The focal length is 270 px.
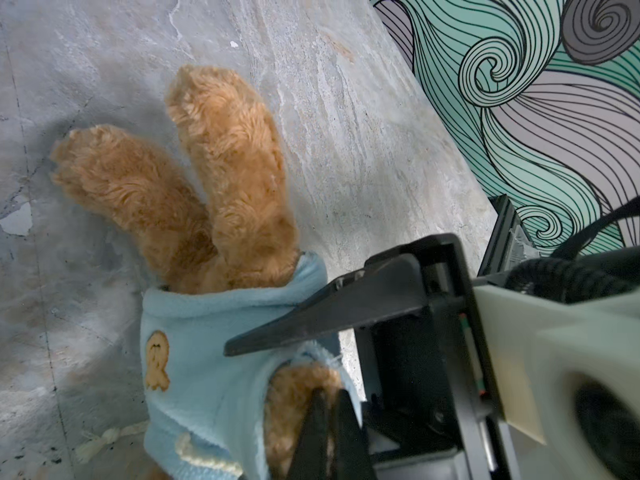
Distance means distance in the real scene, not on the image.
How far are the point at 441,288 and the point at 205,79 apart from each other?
156 millimetres

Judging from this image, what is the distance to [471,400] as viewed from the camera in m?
0.097

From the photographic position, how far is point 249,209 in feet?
0.485

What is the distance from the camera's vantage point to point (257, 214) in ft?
0.487

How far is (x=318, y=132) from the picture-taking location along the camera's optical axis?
13.39 inches

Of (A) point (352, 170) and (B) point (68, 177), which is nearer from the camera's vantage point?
(B) point (68, 177)

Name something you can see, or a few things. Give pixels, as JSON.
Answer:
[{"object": "light-blue garment", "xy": [205, 374]}]

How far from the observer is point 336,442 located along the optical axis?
0.226 feet

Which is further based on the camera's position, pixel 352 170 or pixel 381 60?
pixel 381 60

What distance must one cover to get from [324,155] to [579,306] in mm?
298

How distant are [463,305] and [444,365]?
0.024m

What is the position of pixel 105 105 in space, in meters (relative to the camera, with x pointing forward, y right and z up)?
(0.223, -0.172, 0.101)

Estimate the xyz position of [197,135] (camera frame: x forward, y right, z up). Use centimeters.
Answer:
(15.0, -6.7, 5.3)

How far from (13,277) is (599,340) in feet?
0.906

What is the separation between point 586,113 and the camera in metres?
0.459

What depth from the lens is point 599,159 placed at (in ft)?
1.571

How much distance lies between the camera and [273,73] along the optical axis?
1.061 ft

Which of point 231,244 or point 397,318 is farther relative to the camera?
point 231,244
